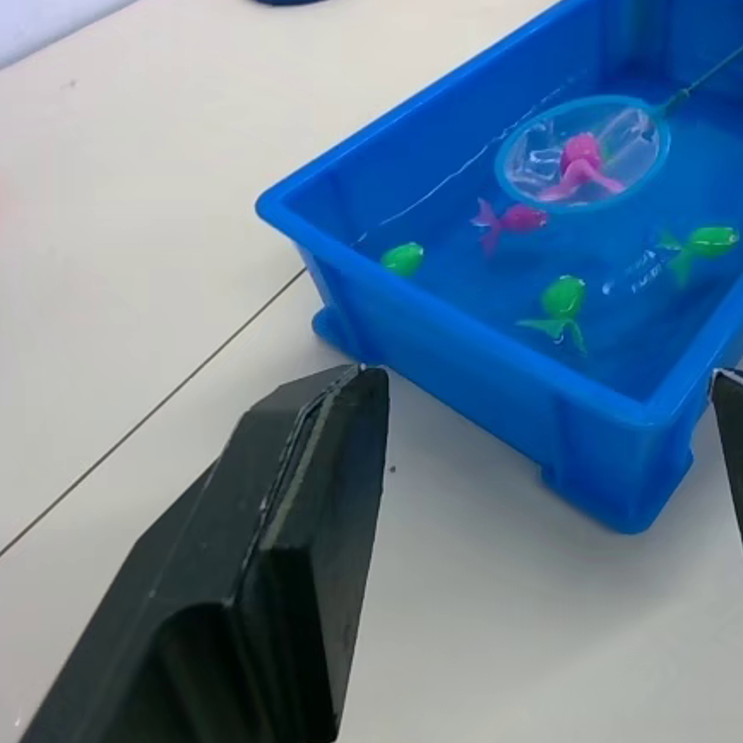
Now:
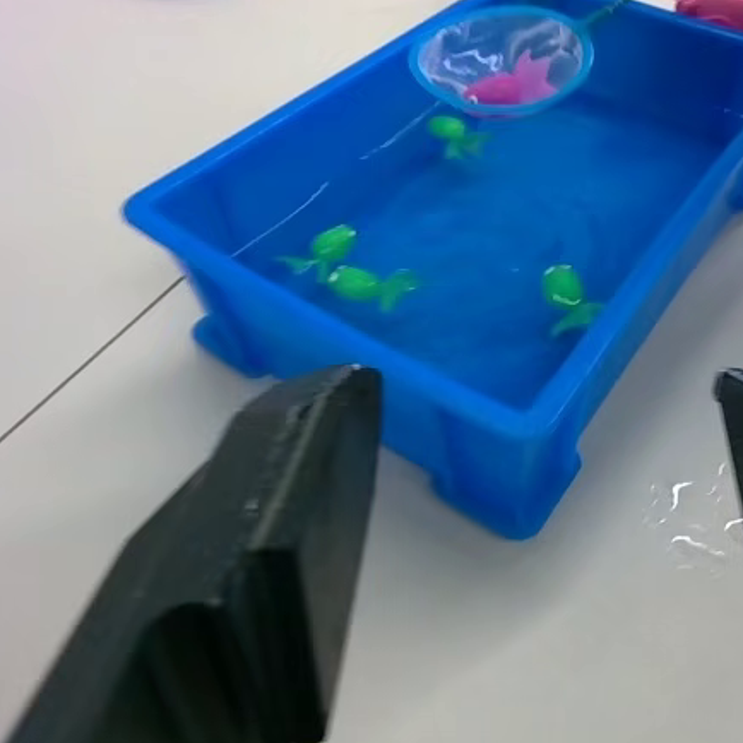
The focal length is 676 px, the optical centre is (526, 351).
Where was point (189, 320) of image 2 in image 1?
[310, 311]
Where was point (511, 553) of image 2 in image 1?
[621, 547]
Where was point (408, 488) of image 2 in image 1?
[518, 478]
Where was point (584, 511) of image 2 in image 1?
[696, 508]
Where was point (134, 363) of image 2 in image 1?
[261, 350]
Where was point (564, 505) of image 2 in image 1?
[675, 502]
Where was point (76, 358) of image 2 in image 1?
[210, 344]
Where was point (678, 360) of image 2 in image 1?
out of view
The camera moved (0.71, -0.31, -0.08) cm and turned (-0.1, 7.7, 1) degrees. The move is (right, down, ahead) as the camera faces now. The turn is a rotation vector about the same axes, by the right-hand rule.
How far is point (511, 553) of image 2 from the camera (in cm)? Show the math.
Match in image 1: (621, 547)
Lens distortion: small
Corrected for the turn = (621, 547) rotated by (0.1, -7.7, -1) degrees = (533, 543)
Disparity in x = 533 − 511 = 22 px
Pixels from centre = 533 − 526 = 7 px
Depth = (focal length × move right − pixels from centre × move ahead) / disparity = (676 × 0.71 − 7 × (-0.08)) / 22 = (479.96 − (-0.56)) / 22 = 480.52 / 22 = 21.8 cm
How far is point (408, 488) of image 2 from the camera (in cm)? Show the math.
Match in image 1: (518, 478)
Lens distortion: small
Corrected for the turn = (518, 478) rotated by (0.1, -7.7, -1) degrees = (429, 479)
Disparity in x = 429 − 408 = 21 px
Pixels from centre = 429 − 526 = -97 px
Depth = (focal length × move right − pixels from centre × move ahead) / disparity = (676 × 0.71 − (-97) × (-0.08)) / 21 = (479.96 − 7.76) / 21 = 472.2 / 21 = 22.5 cm
